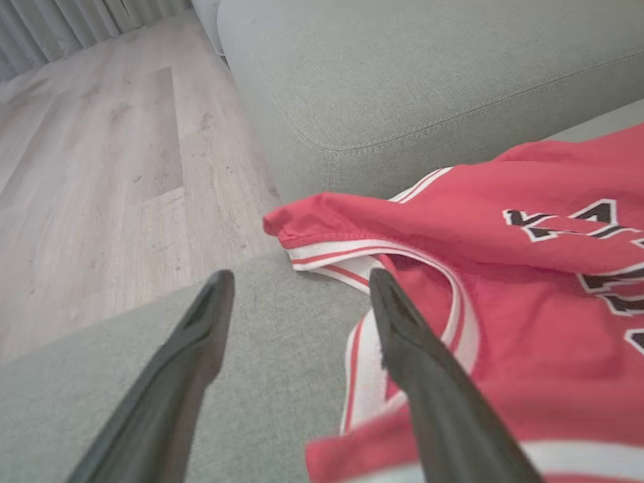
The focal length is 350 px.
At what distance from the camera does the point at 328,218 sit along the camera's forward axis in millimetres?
217

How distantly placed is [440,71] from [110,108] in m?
1.655

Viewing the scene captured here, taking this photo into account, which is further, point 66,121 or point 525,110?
point 66,121

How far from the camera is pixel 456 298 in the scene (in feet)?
0.568

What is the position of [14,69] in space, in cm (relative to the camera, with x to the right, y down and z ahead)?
(-239.5, -134.8, 250.4)

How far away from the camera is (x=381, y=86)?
0.414 m

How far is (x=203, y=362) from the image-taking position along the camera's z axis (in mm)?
76

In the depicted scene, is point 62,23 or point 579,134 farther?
point 62,23

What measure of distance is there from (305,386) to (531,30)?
1.637 ft

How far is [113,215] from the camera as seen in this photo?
3.157ft

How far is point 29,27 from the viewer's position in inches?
94.34

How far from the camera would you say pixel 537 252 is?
0.164m

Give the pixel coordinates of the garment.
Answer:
(520, 187)

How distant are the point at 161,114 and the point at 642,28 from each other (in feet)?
4.712

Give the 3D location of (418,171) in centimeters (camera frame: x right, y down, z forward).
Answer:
(10.7, -7.7, 39.3)

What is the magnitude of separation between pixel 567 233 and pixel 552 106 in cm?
31.7

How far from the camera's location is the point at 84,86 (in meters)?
1.876

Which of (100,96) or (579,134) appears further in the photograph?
(100,96)
